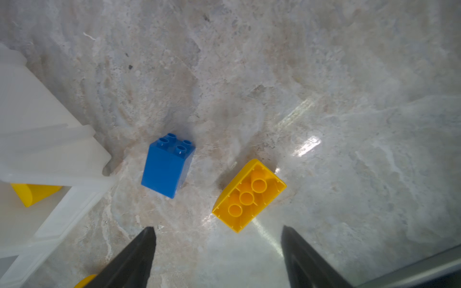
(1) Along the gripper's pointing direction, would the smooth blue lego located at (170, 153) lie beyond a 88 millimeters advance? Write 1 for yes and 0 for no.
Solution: 0
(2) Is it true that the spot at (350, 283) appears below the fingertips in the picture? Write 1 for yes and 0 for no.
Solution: 1
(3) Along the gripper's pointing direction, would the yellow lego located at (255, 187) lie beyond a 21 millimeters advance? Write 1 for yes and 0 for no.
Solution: 1
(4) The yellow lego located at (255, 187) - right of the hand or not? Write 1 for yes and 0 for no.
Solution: 1
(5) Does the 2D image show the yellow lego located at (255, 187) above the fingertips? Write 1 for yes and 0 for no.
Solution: 1
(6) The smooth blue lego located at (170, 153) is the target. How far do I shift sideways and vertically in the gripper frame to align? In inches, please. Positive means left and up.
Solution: +1.7, +0.9
